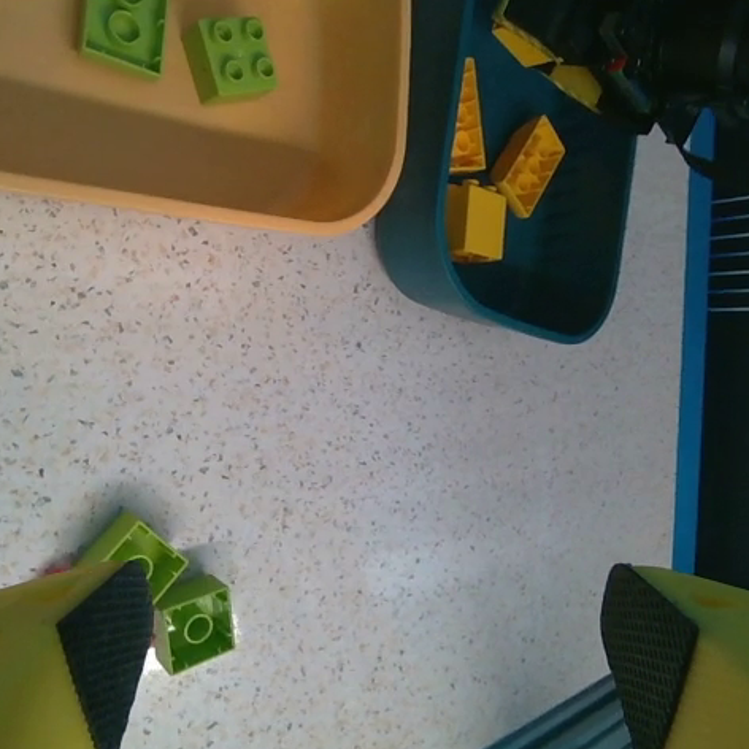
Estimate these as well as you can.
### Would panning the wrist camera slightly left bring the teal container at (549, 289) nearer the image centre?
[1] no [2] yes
1

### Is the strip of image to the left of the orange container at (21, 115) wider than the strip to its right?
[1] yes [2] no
2

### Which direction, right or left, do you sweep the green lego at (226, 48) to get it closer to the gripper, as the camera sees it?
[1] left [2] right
2

